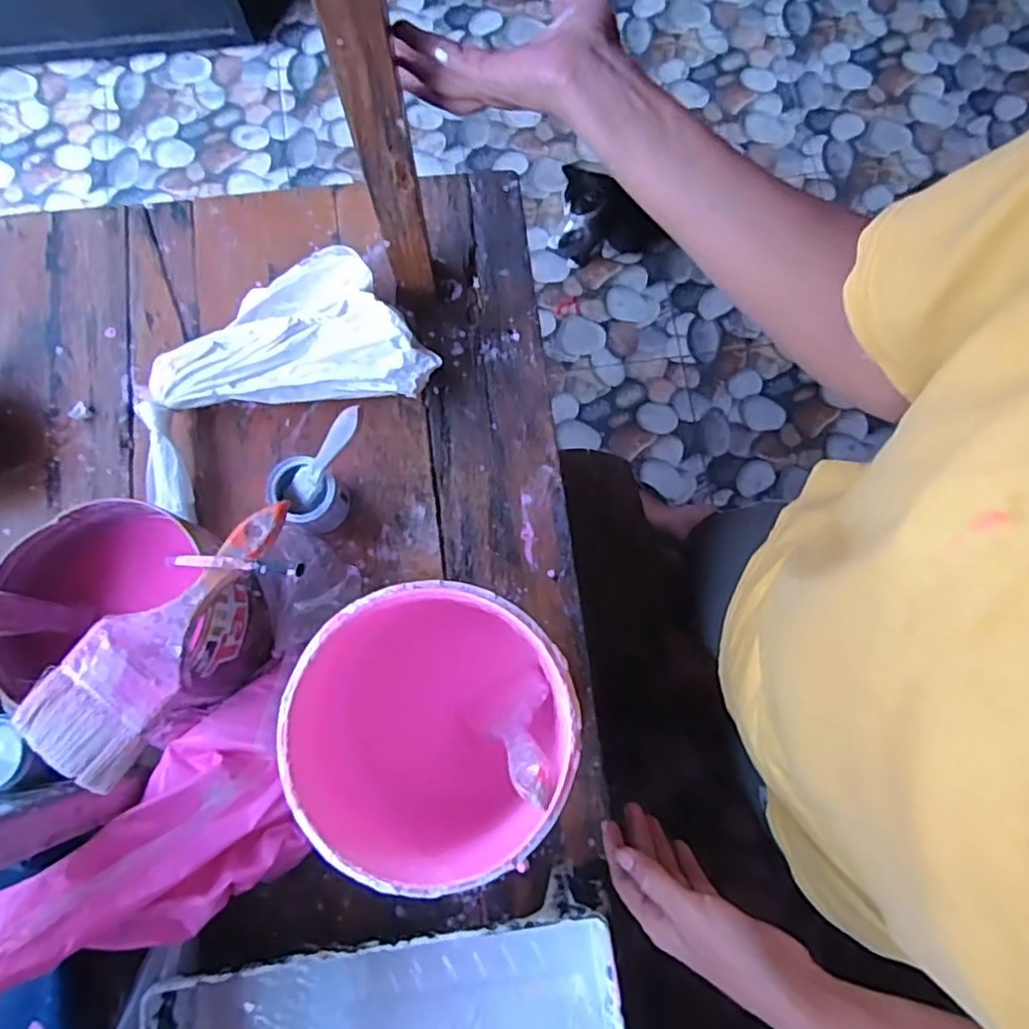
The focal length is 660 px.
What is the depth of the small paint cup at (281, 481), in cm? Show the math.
Edges: (278, 463), (339, 526)
Real size ≈ 7.7 cm
Size in the image = √((339 − 278)² + (526 − 463)²) = 88 px
Distance = focal length × real size ÷ size in the image = 660 × 7.7 ÷ 88 = 57.8 cm
